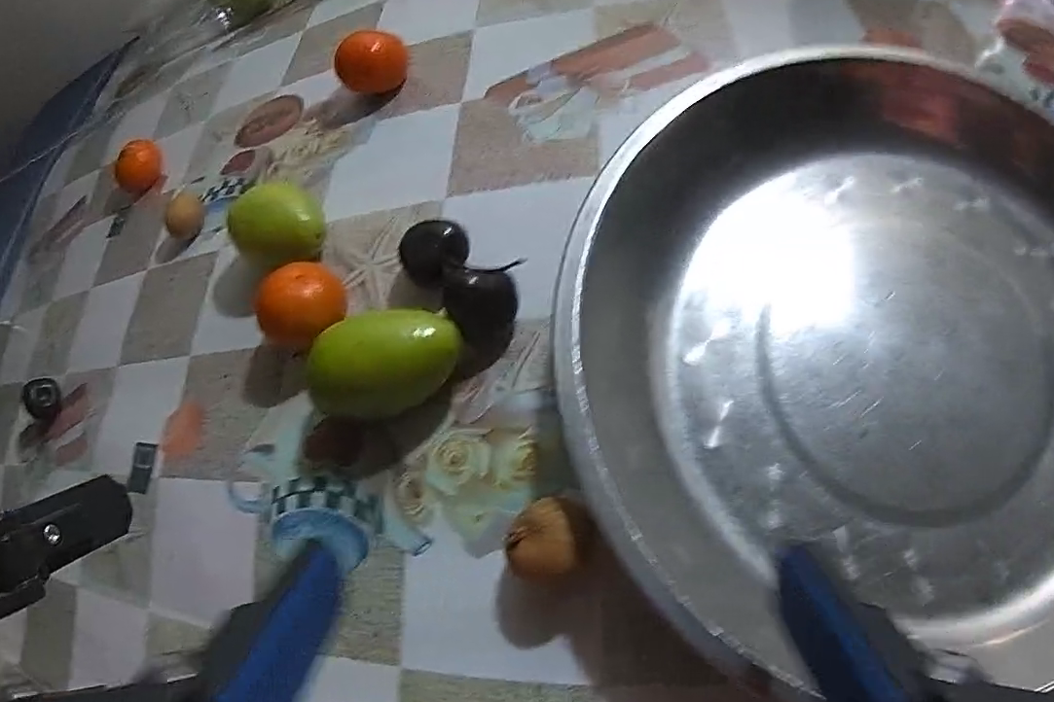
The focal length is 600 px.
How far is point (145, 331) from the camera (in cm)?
26.9
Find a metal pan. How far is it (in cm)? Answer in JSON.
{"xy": [888, 337], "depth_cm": 17.6}
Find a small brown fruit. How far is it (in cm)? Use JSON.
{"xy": [549, 538], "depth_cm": 15.9}
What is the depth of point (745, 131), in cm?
20.0
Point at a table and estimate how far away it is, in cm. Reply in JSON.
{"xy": [459, 687], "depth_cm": 16.9}
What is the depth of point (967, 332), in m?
0.17
